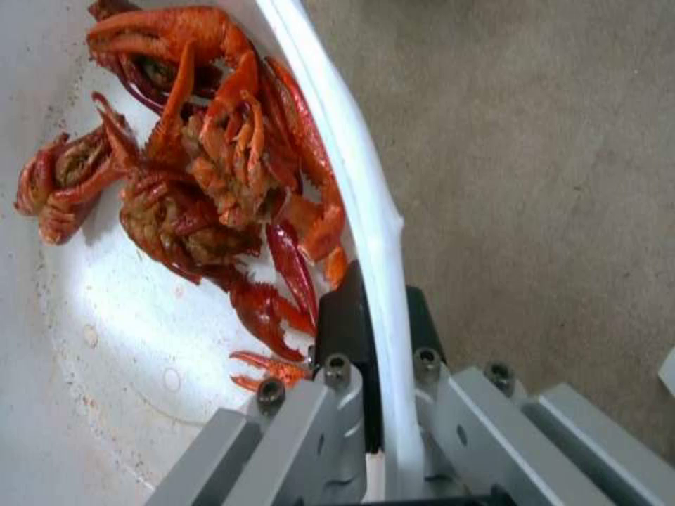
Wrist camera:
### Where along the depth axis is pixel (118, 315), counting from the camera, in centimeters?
~19.8cm.

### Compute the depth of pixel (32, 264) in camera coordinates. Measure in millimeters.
~184mm.

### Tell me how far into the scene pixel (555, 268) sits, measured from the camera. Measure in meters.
~0.668m.

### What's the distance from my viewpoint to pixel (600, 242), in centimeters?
~64.1cm.

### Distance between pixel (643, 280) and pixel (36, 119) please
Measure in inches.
~33.5in.

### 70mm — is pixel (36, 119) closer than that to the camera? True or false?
False.

